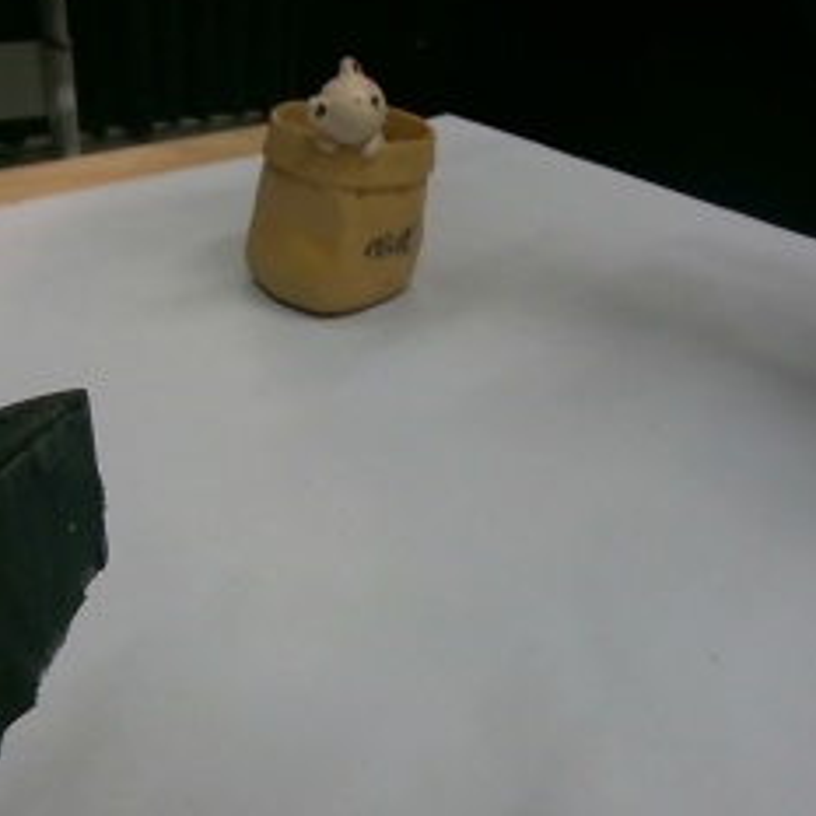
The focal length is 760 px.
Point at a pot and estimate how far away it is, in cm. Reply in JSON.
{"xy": [337, 211], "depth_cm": 31.9}
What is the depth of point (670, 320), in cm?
39.7
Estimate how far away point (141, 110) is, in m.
2.35
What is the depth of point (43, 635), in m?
0.08
